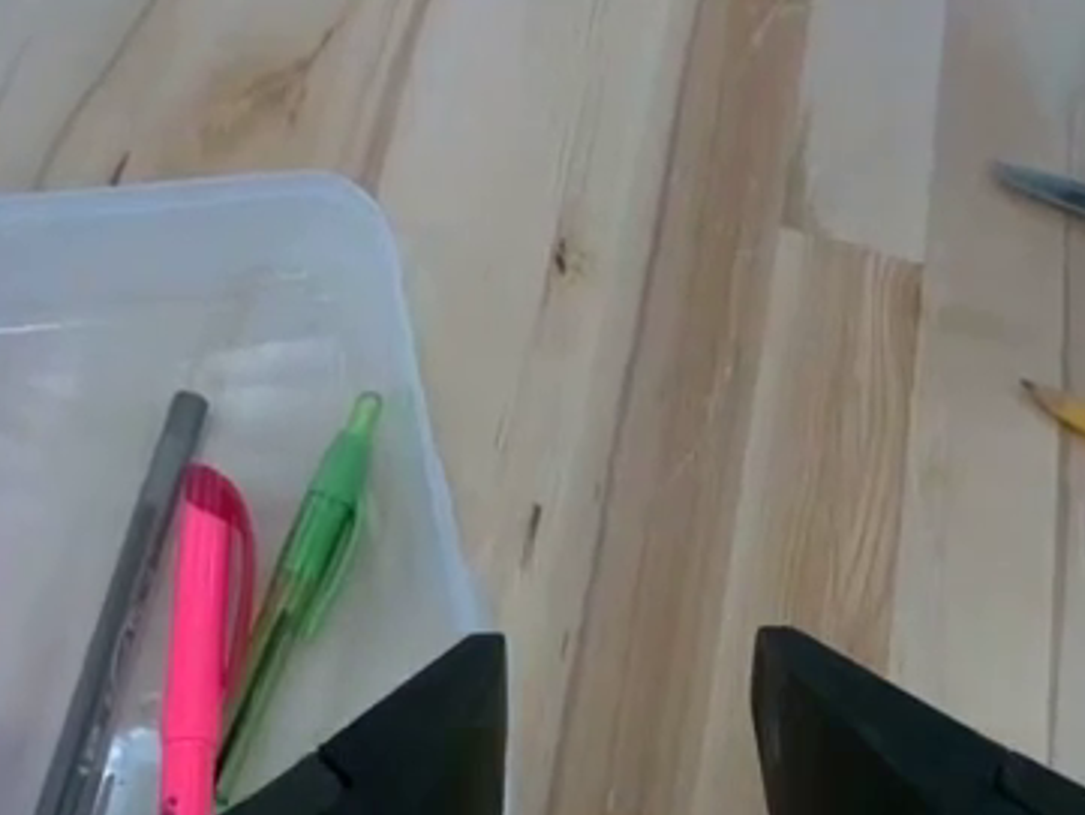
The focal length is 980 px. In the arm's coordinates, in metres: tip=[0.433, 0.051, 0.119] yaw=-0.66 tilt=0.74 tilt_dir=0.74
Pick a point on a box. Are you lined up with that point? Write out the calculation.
Box: at (392, 350)
Going straight down, the gripper lands at: (514, 789)
Gap right in the picture ≈ -0.033 m
Gap up in the picture ≈ 0.093 m
Picture right, in the arm's axes = (cos(yaw), sin(yaw)) = (cos(-0.66), sin(-0.66)) = (0.790, -0.613)
Picture up, in the arm's axes = (-sin(yaw), cos(yaw)) = (0.613, 0.790)
Move = gap right × picture right + gap up × picture up = -0.033 × (0.790, -0.613) + 0.093 × (0.613, 0.790) = (0.031, 0.094) m
Target = tip + move = (0.433, 0.051) + (0.031, 0.094) = (0.464, 0.145) m
Length of the move = √(0.031² + 0.094²) = 0.099 m
Lined up (within 0.02 m)? 0.099 ≥ 0.02, so no
